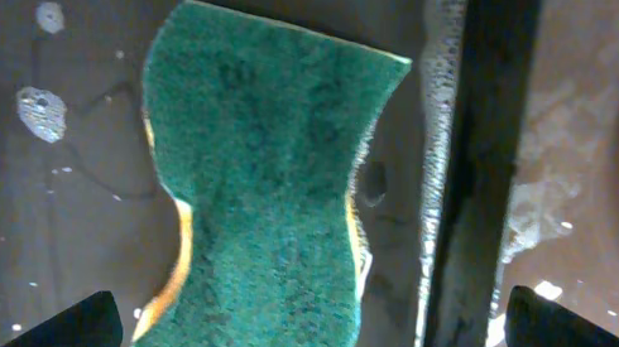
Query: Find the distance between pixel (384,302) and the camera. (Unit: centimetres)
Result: 15.9 cm.
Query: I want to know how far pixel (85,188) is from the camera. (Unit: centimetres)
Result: 14.0 cm.
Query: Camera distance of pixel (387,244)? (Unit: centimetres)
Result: 15.3 cm.
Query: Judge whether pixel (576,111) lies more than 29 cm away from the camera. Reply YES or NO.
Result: NO.
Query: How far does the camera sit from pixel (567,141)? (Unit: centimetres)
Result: 15.5 cm.
